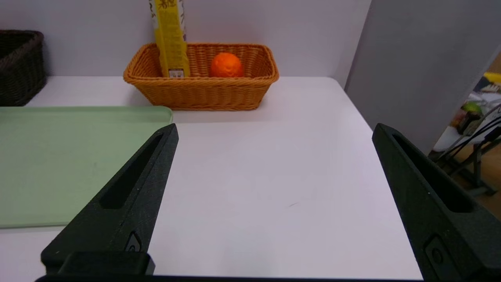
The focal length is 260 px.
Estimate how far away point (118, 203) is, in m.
0.08
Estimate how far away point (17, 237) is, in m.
0.31
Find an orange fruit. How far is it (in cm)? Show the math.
Position in the image: (227, 67)
Opposite edges: (211, 64), (241, 64)
Apparent span = 241 - 211 = 30 px
Real span: about 6.3 cm
Distance = focal length * real span / apparent span = 260 * 6.3 / 30 = 54.6 cm
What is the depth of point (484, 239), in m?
0.06
